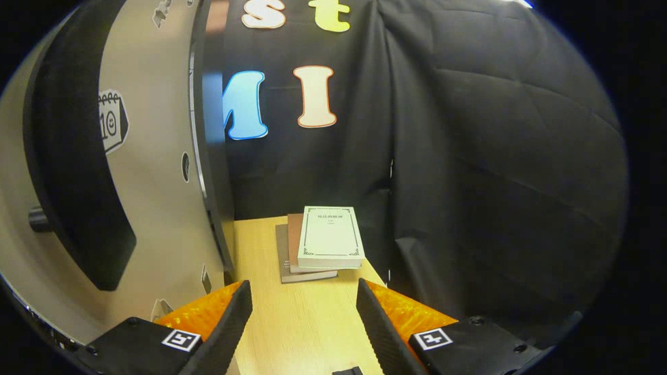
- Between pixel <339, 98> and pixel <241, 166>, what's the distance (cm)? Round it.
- Estimated: 51 cm.
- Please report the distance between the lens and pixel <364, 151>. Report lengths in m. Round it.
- 0.92 m, roughly.
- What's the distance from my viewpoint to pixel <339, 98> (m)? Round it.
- I'd say 0.85 m.
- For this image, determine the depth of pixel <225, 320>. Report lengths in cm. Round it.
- Somewhere near 8 cm.
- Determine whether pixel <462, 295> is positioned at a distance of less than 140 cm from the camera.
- yes
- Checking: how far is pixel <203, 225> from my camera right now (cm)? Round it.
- It's about 32 cm away.
